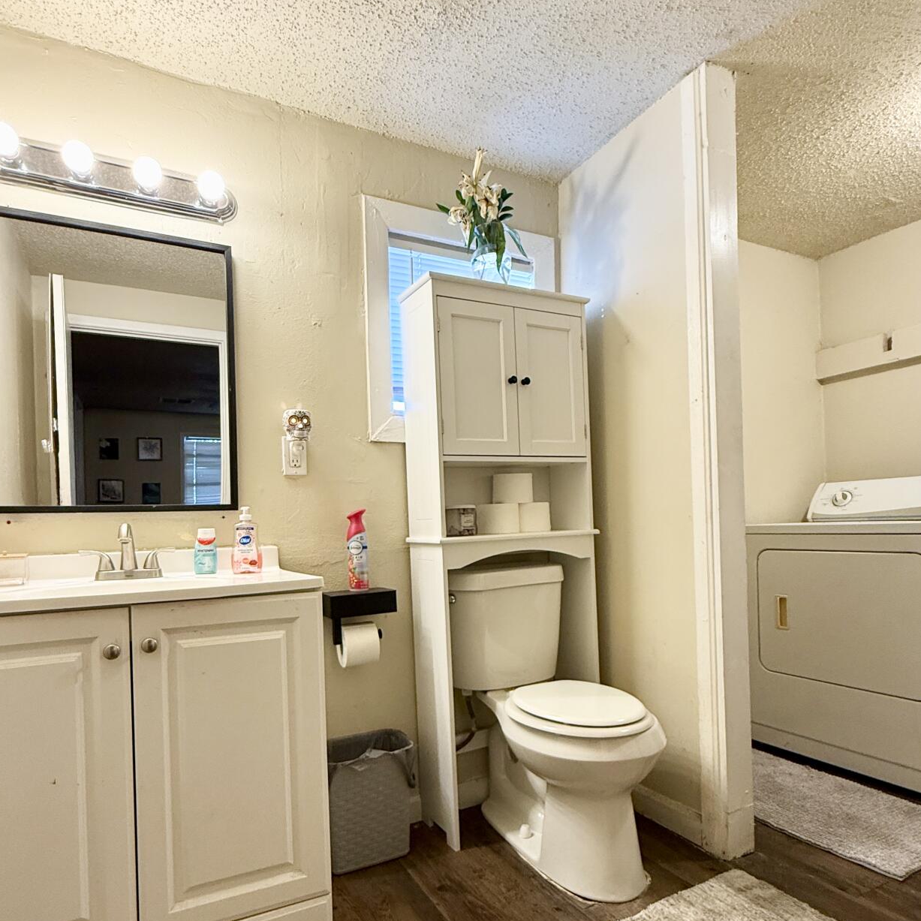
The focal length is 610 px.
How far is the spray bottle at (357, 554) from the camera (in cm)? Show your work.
Edge pixels: (355, 511), (359, 590)
Physical span ≈ 24.0 cm
Apparent span = √((359 − 355)² + (590 − 511)²) = 79 px
Distance = focal length × physical span / apparent span = 610 × 24.0 / 79 = 185.3 cm
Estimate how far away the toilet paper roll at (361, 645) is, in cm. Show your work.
Edge pixels: (357, 622), (357, 667)
Physical span ≈ 13.5 cm
Apparent span = 667 − 622 = 45 px
Distance = focal length × physical span / apparent span = 610 × 13.5 / 45 = 183.0 cm
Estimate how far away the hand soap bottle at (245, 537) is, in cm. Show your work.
Edge pixels: (246, 506), (246, 574)
Physical span ≈ 18.2 cm
Apparent span = 574 − 506 = 68 px
Distance = focal length × physical span / apparent span = 610 × 18.2 / 68 = 163.3 cm
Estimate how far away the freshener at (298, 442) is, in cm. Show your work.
Edge pixels: (297, 407), (295, 477)
Physical span ≈ 20.6 cm
Apparent span = √((297 − 295)² + (477 − 407)²) = 70 px
Distance = focal length × physical span / apparent span = 610 × 20.6 / 70 = 179.5 cm
